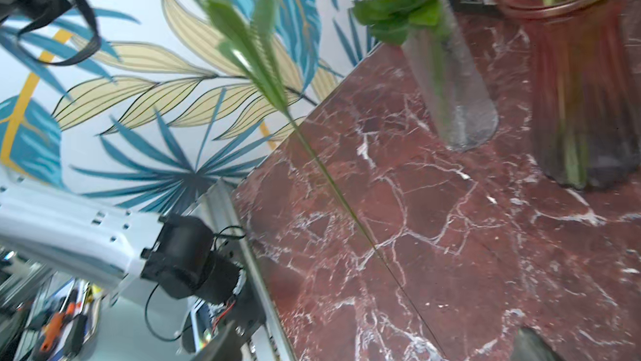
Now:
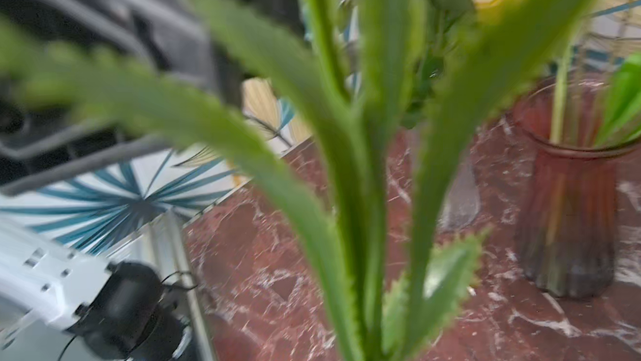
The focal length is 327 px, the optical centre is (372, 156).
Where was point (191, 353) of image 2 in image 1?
[248, 289]
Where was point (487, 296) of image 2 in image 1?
[509, 202]
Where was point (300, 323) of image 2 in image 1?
[335, 253]
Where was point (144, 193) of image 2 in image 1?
[195, 167]
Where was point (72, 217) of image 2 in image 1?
[141, 195]
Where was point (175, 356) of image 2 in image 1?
[235, 292]
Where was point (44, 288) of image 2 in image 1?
[112, 239]
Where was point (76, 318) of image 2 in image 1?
[144, 260]
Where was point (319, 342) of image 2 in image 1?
[353, 266]
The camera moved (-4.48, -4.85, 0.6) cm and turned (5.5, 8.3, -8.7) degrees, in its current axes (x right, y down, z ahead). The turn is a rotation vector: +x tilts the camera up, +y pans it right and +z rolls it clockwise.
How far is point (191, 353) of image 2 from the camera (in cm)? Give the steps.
In image 1: (248, 289)
Lens distortion: small, but non-square pixels can throw off triangulation
Depth by eye ≈ 45.0 cm
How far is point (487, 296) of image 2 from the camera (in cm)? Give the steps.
In image 1: (509, 202)
Lens distortion: small, but non-square pixels can throw off triangulation
Depth by eye ≈ 39.1 cm
